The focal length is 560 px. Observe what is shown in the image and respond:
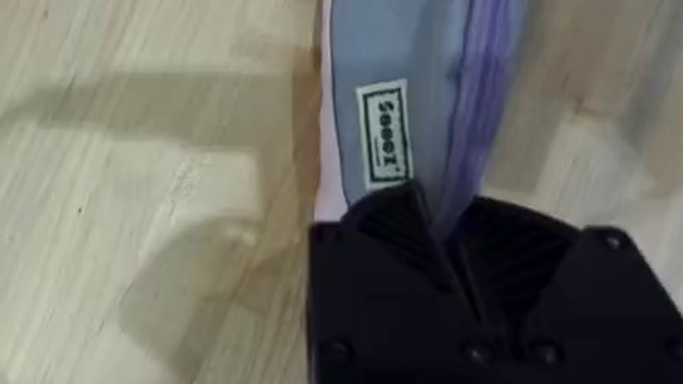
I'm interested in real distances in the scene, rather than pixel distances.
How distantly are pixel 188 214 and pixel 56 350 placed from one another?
0.08 m

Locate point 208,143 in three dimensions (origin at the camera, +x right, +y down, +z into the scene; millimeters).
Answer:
(-61, -22, 253)

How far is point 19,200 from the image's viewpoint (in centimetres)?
23.7

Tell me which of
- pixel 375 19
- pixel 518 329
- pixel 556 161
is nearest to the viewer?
pixel 518 329

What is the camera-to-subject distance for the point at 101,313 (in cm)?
24.4

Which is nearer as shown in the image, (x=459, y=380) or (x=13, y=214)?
(x=459, y=380)

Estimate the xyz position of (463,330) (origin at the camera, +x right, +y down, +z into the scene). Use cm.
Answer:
(2.7, 3.1, 13.1)

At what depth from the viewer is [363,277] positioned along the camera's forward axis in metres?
0.15

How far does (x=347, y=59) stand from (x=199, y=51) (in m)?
0.08

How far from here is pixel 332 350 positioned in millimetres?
128

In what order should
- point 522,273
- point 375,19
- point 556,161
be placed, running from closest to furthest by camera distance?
point 522,273
point 375,19
point 556,161

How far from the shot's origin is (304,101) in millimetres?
262

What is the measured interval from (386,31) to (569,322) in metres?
0.12

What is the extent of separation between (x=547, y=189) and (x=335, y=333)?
18.8cm

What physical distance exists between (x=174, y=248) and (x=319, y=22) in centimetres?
12.5

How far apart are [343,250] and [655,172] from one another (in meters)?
0.21

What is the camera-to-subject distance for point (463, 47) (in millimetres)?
180

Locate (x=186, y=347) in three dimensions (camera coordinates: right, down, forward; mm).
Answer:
(-70, 70, 251)

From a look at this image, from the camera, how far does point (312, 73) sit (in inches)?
10.34

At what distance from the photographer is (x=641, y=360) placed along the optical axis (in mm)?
120

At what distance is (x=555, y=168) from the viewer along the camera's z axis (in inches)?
11.32

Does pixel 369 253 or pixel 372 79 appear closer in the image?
pixel 369 253

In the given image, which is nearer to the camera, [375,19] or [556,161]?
[375,19]
